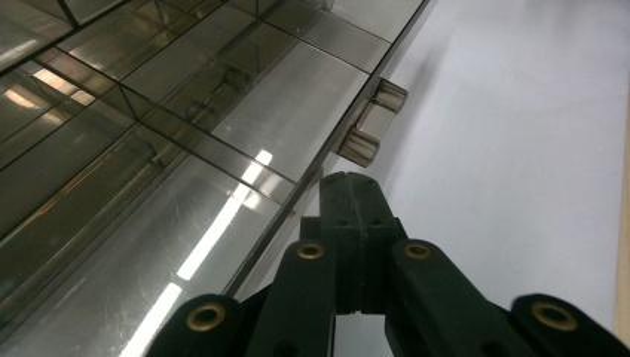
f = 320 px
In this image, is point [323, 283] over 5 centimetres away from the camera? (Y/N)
Y
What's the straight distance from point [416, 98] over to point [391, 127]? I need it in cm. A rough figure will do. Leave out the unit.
3
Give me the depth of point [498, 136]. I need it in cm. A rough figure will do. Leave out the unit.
17
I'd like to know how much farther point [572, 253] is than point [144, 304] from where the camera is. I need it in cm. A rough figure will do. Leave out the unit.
3
